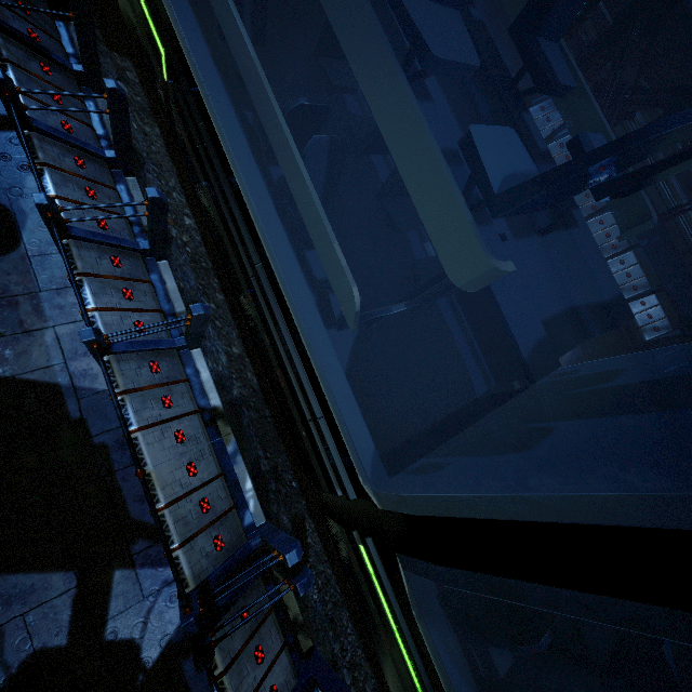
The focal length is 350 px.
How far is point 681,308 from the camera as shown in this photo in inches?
437

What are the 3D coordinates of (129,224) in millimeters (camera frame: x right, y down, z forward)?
(-2528, -1419, 4035)

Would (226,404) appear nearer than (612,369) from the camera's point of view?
No

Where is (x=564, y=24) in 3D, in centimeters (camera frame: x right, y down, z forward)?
(163, -239, 257)

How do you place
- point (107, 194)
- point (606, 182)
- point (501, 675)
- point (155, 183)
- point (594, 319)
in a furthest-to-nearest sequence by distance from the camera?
point (155, 183) → point (107, 194) → point (501, 675) → point (594, 319) → point (606, 182)

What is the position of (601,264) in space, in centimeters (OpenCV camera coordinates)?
(200, -64, 270)

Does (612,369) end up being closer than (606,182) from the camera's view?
No

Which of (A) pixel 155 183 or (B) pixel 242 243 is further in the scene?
(A) pixel 155 183

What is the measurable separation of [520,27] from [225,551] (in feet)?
16.3

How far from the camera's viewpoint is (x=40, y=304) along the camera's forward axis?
3672 millimetres

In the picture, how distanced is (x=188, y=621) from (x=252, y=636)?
1125 mm

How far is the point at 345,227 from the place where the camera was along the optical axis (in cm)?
409

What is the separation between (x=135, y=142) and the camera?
5109mm

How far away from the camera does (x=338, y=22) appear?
6.06 ft

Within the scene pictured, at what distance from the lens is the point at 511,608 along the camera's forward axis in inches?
117

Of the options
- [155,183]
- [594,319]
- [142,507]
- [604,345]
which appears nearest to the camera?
[594,319]

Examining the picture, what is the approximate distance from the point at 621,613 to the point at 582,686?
3824mm

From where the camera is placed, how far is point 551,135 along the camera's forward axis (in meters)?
9.19

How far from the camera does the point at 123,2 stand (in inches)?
172

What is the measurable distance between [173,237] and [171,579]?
4.27m

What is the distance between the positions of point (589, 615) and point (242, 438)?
383 centimetres

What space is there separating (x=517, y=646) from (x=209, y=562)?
2631mm

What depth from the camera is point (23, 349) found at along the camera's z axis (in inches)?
138
